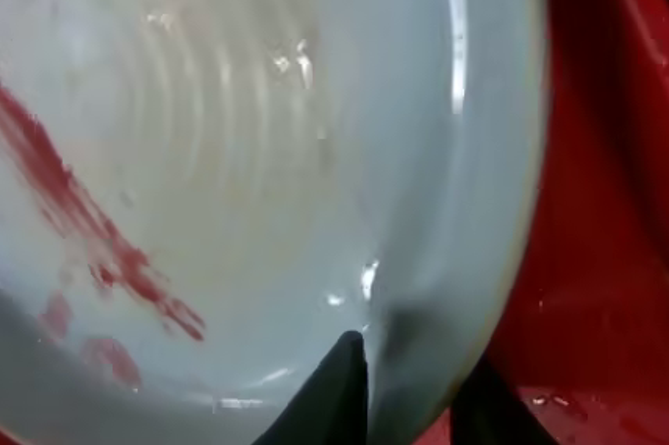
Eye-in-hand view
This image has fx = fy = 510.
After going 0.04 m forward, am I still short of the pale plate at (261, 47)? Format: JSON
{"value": false}
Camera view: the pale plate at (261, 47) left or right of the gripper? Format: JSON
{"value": "left"}
